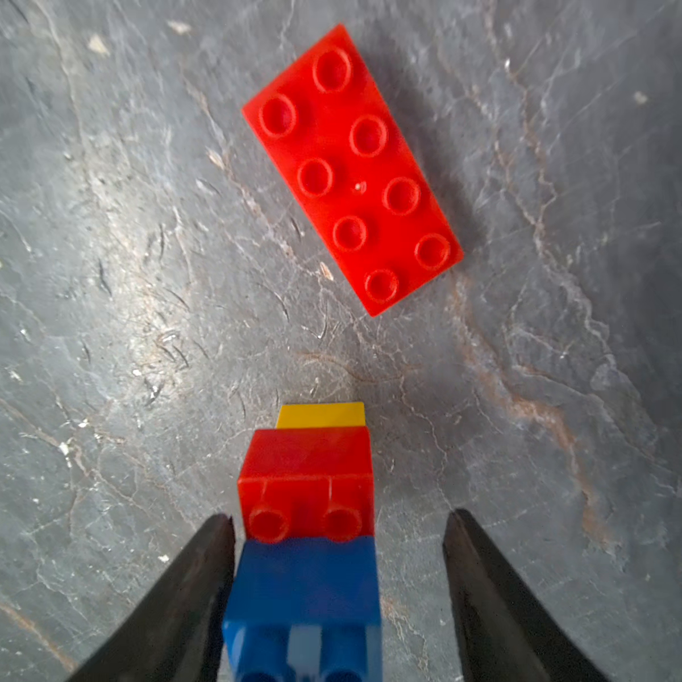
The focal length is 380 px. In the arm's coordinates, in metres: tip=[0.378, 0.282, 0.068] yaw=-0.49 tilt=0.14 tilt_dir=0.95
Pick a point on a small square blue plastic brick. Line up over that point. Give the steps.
Small square blue plastic brick: at (302, 614)
Spot straight below the gripper: (340, 547)
Offset right in the image ≈ -0.008 m
Offset up in the image ≈ 0.004 m
Image right, in the arm's axes = (cos(yaw), sin(yaw)) = (cos(-0.49), sin(-0.49)) = (0.882, -0.471)
Image up, in the arm's axes = (-sin(yaw), cos(yaw)) = (0.471, 0.882)
Move = offset right × image right + offset up × image up = -0.008 × (0.882, -0.471) + 0.004 × (0.471, 0.882) = (-0.005, 0.007) m
New position = tip + move = (0.378, 0.282) + (-0.005, 0.007) = (0.373, 0.289) m
Distance to move = √((-0.005)² + 0.007²) = 0.009 m
Already lined up (within 0.02 m)? 0.009 < 0.02, so yes
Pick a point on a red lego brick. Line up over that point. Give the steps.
Red lego brick: at (320, 119)
Spot straight below the gripper: (340, 547)
Offset right in the image ≈ -0.005 m
Offset up in the image ≈ 0.095 m
Image right, in the arm's axes = (cos(yaw), sin(yaw)) = (cos(-0.49), sin(-0.49)) = (0.882, -0.471)
Image up, in the arm's axes = (-sin(yaw), cos(yaw)) = (0.471, 0.882)
Move = offset right × image right + offset up × image up = -0.005 × (0.882, -0.471) + 0.095 × (0.471, 0.882) = (0.040, 0.086) m
New position = tip + move = (0.378, 0.282) + (0.040, 0.086) = (0.418, 0.368) m
Distance to move = √(0.040² + 0.086²) = 0.095 m
Already lined up (within 0.02 m)? 0.095 ≥ 0.02, so no
